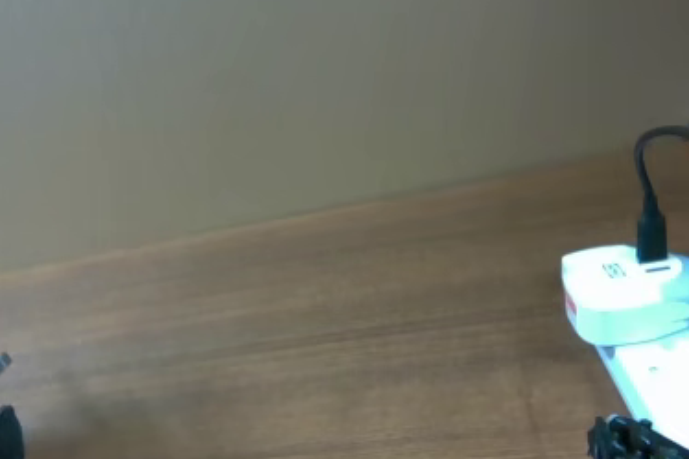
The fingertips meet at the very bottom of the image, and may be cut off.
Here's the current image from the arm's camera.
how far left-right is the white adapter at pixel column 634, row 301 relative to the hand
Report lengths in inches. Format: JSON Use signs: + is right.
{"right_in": 6.6}
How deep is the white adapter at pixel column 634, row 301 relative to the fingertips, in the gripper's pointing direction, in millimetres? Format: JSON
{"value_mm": 196}
